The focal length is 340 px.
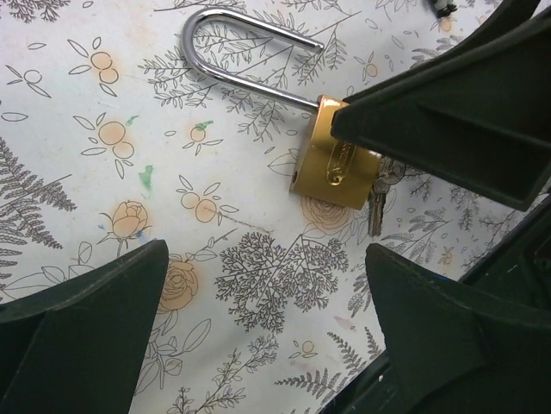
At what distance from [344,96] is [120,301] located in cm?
18.4

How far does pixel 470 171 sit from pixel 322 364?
0.139 meters

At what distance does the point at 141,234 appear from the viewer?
0.171m

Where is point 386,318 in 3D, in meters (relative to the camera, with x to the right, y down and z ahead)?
(0.043, 0.040, 0.124)

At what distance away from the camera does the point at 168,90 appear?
18.0cm

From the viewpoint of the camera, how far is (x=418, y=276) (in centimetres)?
10.2

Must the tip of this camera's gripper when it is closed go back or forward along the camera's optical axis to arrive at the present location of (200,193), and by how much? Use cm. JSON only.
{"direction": "forward", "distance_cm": 3.4}

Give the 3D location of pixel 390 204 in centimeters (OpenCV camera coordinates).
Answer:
(8.4, -0.4, 23.2)

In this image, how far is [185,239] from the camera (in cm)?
17.9

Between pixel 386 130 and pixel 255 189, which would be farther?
pixel 255 189

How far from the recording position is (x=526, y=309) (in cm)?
8.2

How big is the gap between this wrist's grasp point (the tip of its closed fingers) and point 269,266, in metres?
0.049

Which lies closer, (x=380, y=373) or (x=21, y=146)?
(x=21, y=146)

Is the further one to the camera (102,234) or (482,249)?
(482,249)

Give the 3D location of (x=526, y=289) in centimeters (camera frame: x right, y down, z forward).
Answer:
(21.9, 6.7, 28.4)

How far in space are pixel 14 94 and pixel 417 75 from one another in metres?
0.176

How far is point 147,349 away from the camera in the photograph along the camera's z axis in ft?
0.554

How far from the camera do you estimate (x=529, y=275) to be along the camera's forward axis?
0.940 ft

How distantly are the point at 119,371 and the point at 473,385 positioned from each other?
3.82 inches

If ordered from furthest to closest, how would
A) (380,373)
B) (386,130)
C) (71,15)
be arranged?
(380,373) → (71,15) → (386,130)

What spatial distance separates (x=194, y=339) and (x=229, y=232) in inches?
2.34

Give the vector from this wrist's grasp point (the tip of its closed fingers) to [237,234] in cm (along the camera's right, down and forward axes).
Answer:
(-1.6, -0.5, 4.1)

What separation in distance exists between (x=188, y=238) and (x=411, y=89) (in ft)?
0.413

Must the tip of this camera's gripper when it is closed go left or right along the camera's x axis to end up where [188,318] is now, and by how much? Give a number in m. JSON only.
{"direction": "left", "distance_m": 0.041}

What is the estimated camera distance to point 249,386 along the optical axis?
0.188m

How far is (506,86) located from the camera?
0.123 m

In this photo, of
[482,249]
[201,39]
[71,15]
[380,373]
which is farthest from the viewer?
[482,249]
